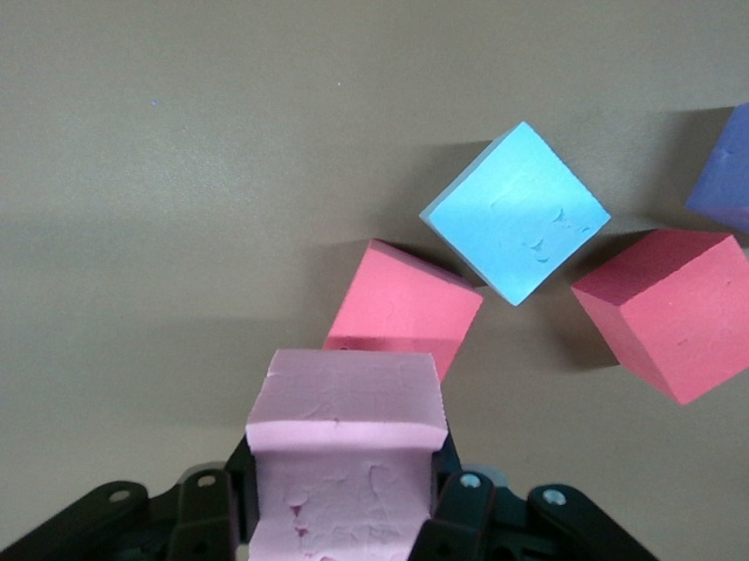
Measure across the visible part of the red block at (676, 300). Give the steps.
Real size ≈ 8.4 cm
Edges: (638, 241), (728, 378)
Size in pixels = √((728 - 638)² + (378 - 241)²) = 164 px
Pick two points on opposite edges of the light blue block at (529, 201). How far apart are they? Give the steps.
Real size ≈ 6.1 cm
Edges: (468, 263), (565, 166)
Size in pixels = √((565 - 468)² + (263 - 166)²) = 137 px
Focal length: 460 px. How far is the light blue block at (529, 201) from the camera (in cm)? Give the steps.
Depth = focal length × real size / size in pixels = 460 × 6.1 / 137 = 20.5 cm
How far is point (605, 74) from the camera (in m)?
0.250
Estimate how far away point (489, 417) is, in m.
0.286
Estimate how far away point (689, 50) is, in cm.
24.7
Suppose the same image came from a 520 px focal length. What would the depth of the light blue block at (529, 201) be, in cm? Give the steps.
Depth = focal length × real size / size in pixels = 520 × 6.1 / 137 = 23.2 cm
